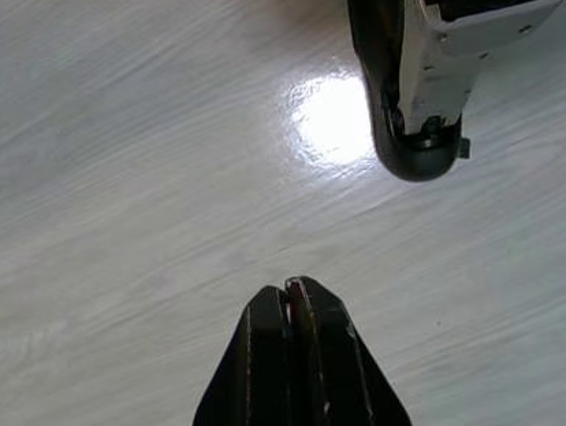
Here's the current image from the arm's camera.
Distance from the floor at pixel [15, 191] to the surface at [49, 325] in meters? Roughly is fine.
0.13
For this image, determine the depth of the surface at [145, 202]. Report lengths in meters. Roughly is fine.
0.47
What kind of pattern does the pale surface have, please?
Streaky, wood-like grain
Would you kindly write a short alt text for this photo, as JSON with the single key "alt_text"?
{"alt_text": "Closed dark gripper fingers above a pale, glossy surface, with a black and grey device at the top right"}
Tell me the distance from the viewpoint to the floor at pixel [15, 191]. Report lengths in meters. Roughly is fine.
0.46
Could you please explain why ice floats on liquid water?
Ice floats because it is less dense than liquid water.
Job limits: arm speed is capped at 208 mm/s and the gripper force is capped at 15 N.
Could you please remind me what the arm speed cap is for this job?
208 mm/s
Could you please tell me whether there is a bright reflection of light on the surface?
Yes, there is.
